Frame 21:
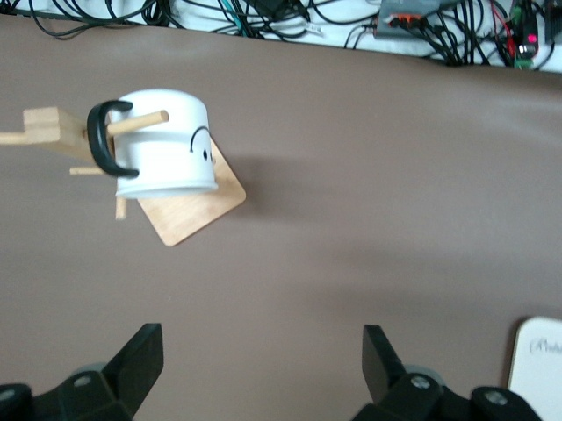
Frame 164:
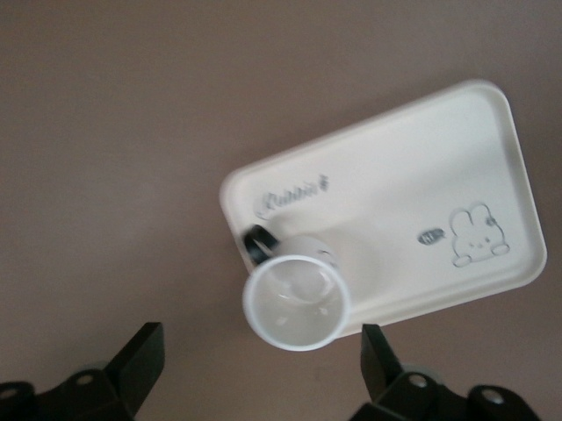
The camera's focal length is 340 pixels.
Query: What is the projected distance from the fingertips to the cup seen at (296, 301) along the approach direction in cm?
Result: 22.1 cm
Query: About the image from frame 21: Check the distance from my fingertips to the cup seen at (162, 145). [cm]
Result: 19.9 cm
